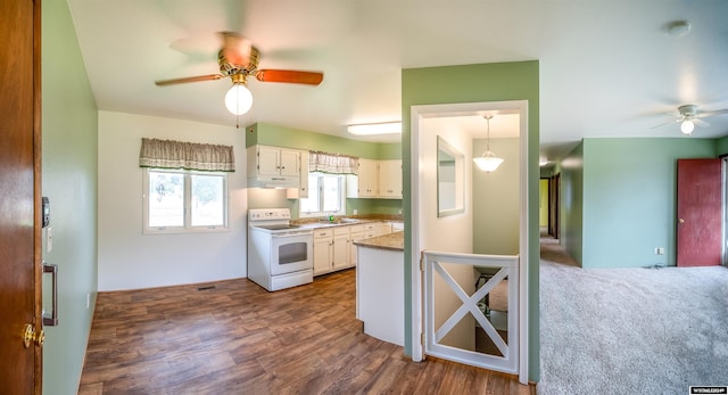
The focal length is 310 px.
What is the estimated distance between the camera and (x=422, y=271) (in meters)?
2.58

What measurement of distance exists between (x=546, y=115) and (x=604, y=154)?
2.62 meters

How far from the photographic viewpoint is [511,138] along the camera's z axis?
5.41 meters

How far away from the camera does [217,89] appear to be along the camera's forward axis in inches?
124

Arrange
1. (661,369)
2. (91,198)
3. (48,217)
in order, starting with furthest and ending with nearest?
(91,198) → (661,369) → (48,217)

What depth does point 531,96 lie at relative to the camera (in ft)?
7.62

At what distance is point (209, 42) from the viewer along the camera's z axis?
2.11 meters

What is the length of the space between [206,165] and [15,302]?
3963mm

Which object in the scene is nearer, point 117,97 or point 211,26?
point 211,26

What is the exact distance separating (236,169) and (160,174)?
0.98 metres

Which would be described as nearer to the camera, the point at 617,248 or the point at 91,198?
the point at 91,198

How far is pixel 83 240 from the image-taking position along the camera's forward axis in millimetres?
2600

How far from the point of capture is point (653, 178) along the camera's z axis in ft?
18.2

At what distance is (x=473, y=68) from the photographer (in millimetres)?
2428

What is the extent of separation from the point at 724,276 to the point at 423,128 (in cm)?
584

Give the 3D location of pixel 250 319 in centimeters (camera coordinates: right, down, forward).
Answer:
(-121, 130, 330)

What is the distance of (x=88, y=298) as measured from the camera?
2.77m

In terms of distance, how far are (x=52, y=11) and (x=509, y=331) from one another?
335 cm

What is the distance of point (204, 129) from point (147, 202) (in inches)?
49.9

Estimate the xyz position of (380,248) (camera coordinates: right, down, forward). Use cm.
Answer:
(15, 48, 290)

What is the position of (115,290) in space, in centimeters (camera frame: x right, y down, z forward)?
(-323, 121, 401)

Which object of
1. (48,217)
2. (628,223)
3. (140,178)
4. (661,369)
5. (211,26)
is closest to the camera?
(48,217)
